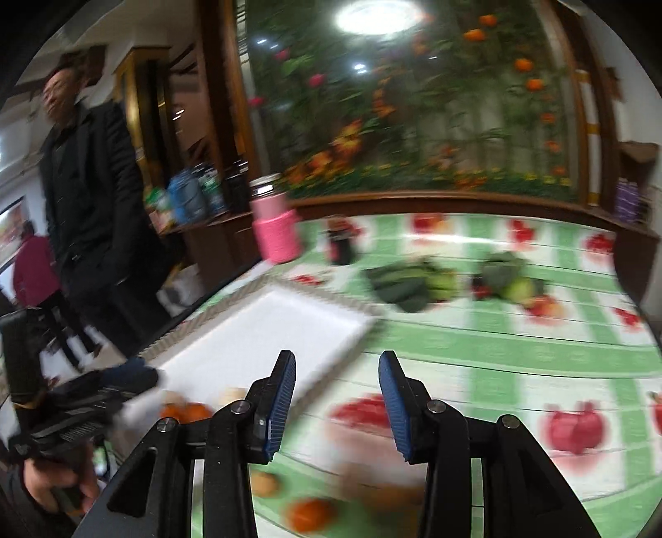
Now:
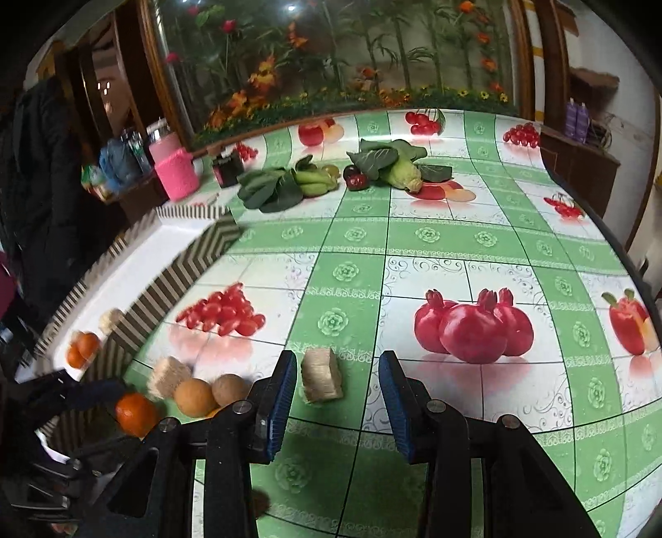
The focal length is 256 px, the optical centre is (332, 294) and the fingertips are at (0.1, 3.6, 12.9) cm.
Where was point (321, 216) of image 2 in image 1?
[458, 326]
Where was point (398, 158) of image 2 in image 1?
[519, 277]
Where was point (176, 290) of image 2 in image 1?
[326, 385]
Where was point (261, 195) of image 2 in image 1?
[393, 292]
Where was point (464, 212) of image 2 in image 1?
[564, 330]
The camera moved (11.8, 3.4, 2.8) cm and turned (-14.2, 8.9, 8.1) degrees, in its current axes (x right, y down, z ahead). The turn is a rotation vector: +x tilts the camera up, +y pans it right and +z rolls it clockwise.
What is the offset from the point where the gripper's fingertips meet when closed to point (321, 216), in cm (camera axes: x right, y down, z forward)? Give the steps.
Match in image 1: (458, 326)
Lens distortion: too large to triangulate
Depth by eye: about 27.4 cm
Right of the camera: about -1.2 cm
Down from the camera: about -8.6 cm
From the fingertips = (right, down, depth) - fingertips = (-1.2, -8.6, 27.4) - (0.1, 3.6, 12.9) = (-1.3, -12.2, 14.5) cm
Between the fingers? no
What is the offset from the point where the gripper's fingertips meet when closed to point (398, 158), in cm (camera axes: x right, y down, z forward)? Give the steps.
Match in image 1: (519, 277)
Lens distortion: too large to triangulate
Depth by eye: about 26.8 cm
Right of the camera: about 7.8 cm
Down from the camera: about -16.2 cm
From the fingertips = (right, down, depth) - fingertips = (7.8, -16.2, 26.8) - (0.1, 3.6, 12.9) = (7.7, -19.8, 13.9) cm
Between the fingers? no
